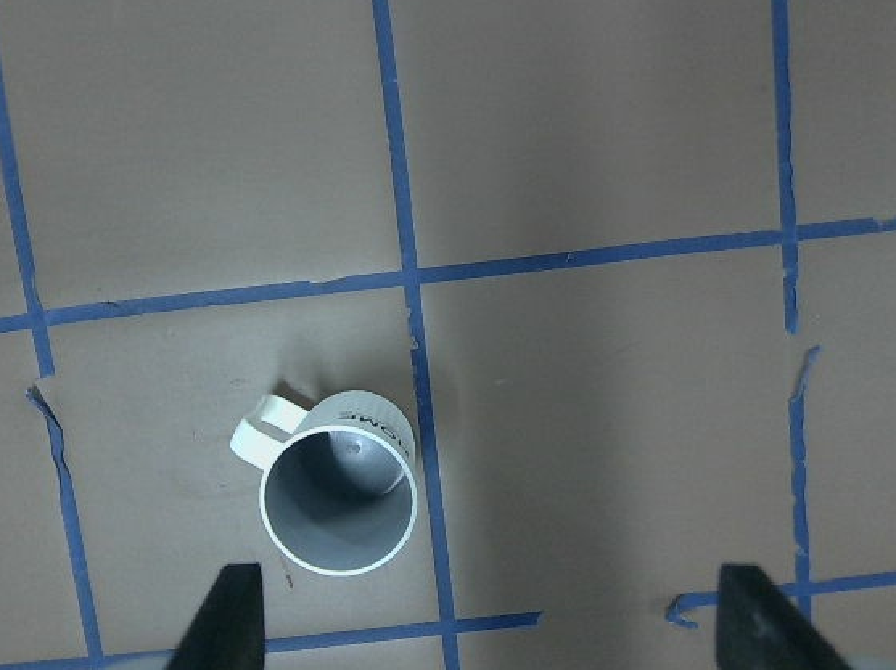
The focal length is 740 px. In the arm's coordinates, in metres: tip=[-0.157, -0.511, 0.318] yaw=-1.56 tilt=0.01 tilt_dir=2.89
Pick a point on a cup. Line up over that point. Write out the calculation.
Cup: at (338, 497)
Where the gripper would land: (449, 346)
Gap right in the picture ≈ -0.072 m
Gap up in the picture ≈ -0.096 m
Picture right, in the arm's axes = (cos(yaw), sin(yaw)) = (cos(-1.56), sin(-1.56)) = (0.011, -1.000)
Picture up, in the arm's axes = (-sin(yaw), cos(yaw)) = (1.000, 0.011)
Move = gap right * picture right + gap up * picture up = -0.072 * (0.011, -1.000) + (-0.096) * (1.000, 0.011) = (-0.097, 0.071) m
Target = tip + move = (-0.157, -0.511) + (-0.097, 0.071) = (-0.254, -0.440) m
Length of the move = sqrt((-0.097)^2 + 0.071^2) = 0.120 m
Lined up to begin with (within 0.02 m)? 0.120 >= 0.02, so no
